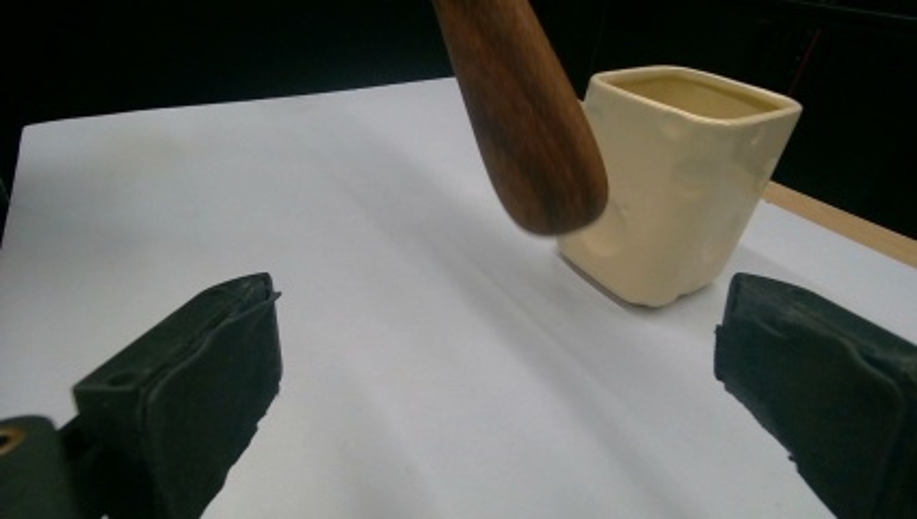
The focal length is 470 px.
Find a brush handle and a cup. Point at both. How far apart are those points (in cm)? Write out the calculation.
Brush handle: at (533, 135), depth: about 12.2 cm
Cup: at (693, 130), depth: about 19.8 cm
Difference in the image plane: about 8.3 cm
Depth difference = 19.8 - 12.2 = 7.6 cm
Total distance = sqrt(difference in the image plane^2 + depth difference^2) = sqrt(8.3^2 + 7.6^2) = 11.3 cm
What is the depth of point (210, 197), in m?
0.328
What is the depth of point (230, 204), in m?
0.323
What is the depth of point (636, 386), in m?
0.218
